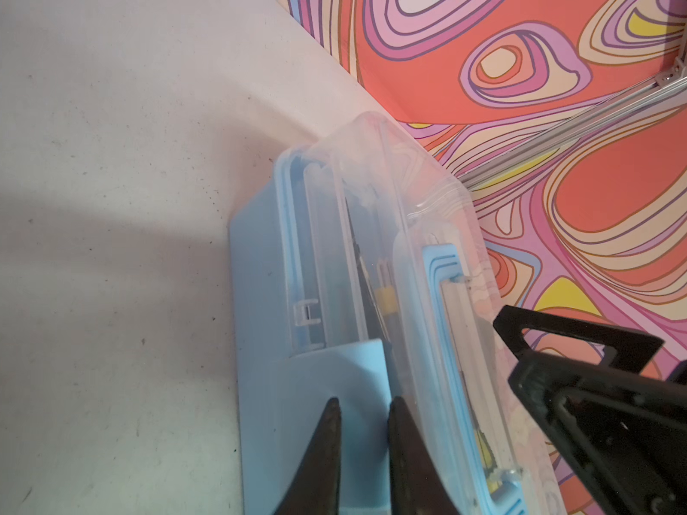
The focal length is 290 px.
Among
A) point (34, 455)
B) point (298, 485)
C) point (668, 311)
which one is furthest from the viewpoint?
point (668, 311)

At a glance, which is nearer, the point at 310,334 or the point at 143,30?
the point at 310,334

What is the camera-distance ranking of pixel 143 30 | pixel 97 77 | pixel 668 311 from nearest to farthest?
pixel 97 77, pixel 143 30, pixel 668 311

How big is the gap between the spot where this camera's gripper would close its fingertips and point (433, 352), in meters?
0.040

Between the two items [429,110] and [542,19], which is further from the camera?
[429,110]

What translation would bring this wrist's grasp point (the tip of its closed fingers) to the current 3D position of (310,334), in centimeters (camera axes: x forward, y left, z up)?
(3.7, 2.0, 1.7)

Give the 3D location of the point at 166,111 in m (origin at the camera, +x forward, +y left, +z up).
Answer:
(0.198, 0.117, 0.091)

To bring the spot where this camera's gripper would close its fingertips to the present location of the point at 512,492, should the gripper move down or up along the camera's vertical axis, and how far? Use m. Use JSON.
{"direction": "down", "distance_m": 0.051}

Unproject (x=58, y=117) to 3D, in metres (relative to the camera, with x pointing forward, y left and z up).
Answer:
(0.155, 0.144, 0.066)

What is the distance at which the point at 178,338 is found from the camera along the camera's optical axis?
164 millimetres

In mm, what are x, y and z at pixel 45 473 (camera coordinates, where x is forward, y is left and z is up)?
(119, 113, -77)

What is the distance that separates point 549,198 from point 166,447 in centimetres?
77.8

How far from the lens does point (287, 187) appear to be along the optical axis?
0.505ft

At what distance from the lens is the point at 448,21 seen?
41.9 cm

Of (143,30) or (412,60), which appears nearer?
(143,30)

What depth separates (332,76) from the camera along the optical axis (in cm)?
38.9

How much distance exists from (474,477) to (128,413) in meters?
0.152

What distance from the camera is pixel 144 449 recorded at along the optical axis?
0.463ft

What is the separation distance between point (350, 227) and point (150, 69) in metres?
0.179

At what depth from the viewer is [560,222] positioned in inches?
24.19

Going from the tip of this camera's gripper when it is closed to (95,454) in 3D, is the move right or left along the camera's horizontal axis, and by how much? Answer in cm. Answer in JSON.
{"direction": "left", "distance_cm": 10.9}

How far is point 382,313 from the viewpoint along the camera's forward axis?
127mm

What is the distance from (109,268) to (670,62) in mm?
891

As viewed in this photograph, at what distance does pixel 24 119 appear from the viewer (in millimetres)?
145

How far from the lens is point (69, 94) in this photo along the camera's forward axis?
16.1 cm

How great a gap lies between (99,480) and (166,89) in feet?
0.682

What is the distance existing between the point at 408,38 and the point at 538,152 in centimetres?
44.0
